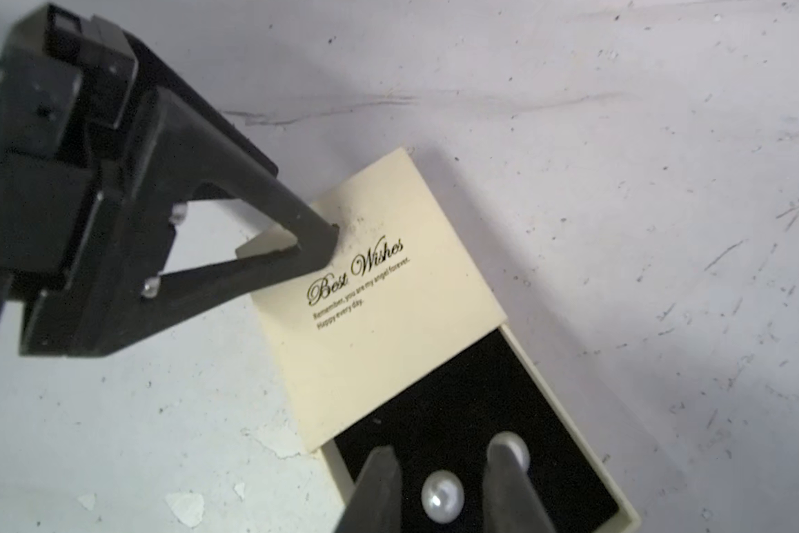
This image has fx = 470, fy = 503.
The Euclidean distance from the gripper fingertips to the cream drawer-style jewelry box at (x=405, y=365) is 6.7 cm.
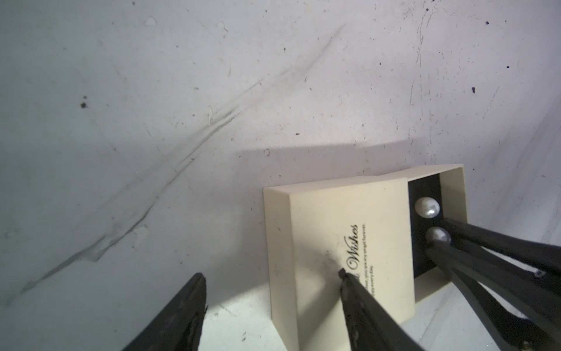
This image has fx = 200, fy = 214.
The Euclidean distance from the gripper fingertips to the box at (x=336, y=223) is 4.0 cm.
